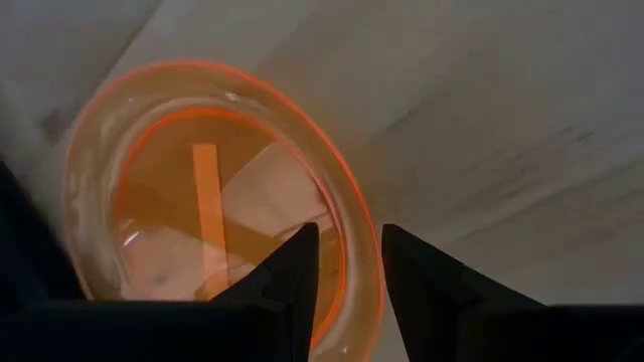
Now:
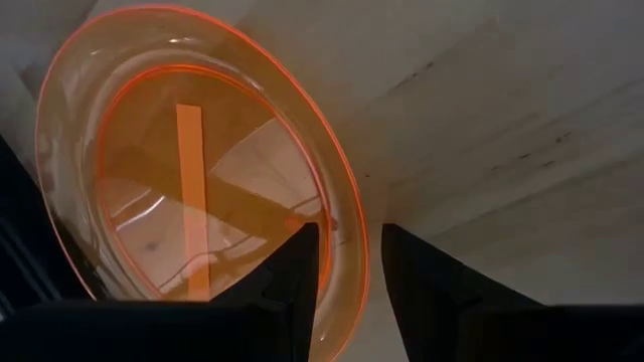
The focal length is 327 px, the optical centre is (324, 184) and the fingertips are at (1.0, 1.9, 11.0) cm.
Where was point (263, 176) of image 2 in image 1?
[277, 207]
